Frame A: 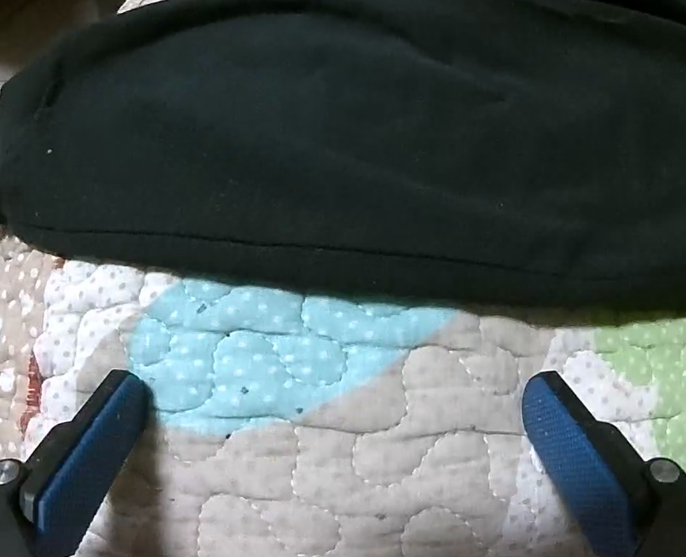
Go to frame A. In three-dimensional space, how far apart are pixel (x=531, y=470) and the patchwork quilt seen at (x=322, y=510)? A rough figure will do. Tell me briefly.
5 cm
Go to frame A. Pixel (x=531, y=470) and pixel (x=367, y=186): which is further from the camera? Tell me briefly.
Pixel (x=367, y=186) is farther.
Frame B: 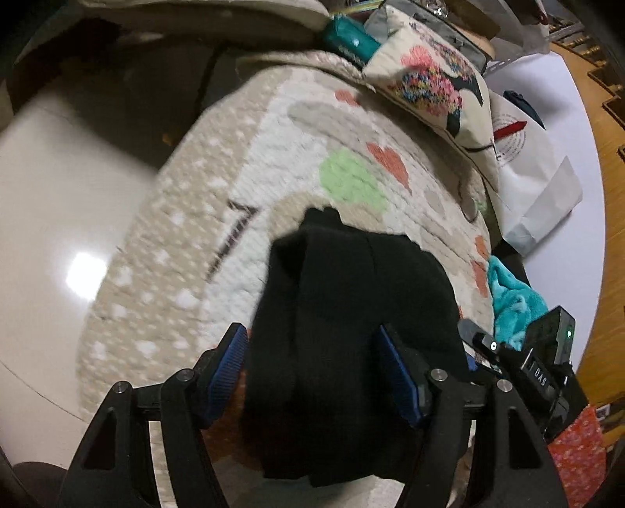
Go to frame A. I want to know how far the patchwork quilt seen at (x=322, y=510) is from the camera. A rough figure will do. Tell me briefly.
I'd say 9 cm.
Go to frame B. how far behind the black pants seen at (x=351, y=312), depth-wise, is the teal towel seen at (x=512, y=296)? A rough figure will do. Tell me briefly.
The teal towel seen at (x=512, y=296) is 26 cm farther back.
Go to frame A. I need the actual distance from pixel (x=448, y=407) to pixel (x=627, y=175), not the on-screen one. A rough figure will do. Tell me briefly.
They're about 10 cm apart.
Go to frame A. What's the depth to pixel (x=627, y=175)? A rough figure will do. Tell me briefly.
Close to 13 cm.
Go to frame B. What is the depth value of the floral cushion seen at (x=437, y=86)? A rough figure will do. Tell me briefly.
Estimated at 27 cm.
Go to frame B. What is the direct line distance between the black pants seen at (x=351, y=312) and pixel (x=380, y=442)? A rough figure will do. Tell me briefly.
They're about 8 cm apart.
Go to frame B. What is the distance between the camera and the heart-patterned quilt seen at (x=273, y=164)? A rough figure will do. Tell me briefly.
Looks like 19 cm.
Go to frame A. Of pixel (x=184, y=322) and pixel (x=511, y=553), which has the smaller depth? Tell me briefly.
Pixel (x=511, y=553) is nearer.
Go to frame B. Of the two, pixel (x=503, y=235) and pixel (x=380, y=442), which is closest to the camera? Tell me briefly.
It looks like pixel (x=380, y=442) is nearer.
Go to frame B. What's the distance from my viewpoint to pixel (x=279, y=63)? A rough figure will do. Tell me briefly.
Somewhere near 27 cm.
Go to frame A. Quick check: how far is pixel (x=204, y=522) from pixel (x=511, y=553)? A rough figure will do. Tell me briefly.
They're about 7 cm apart.
